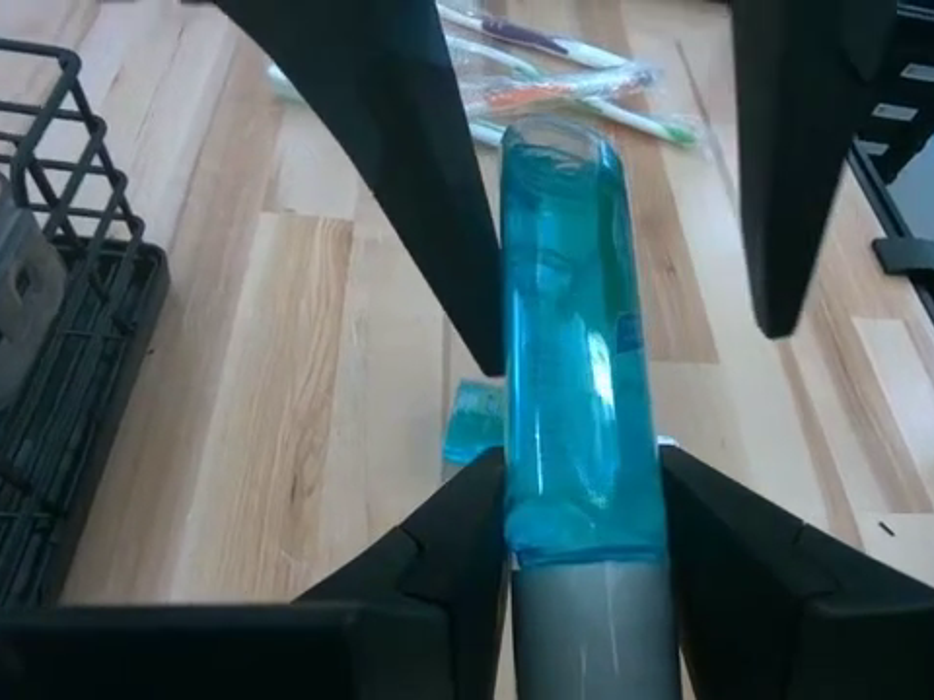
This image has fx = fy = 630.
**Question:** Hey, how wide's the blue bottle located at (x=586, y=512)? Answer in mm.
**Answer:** 20 mm

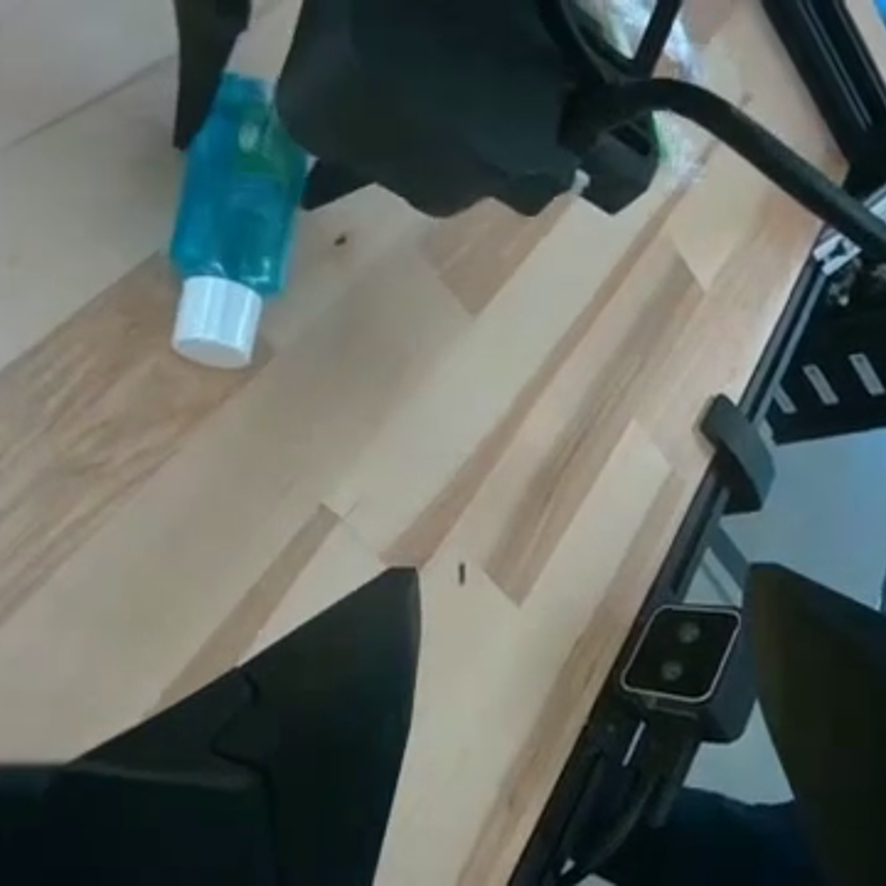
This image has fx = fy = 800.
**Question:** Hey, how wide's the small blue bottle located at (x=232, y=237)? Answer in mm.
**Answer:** 33 mm

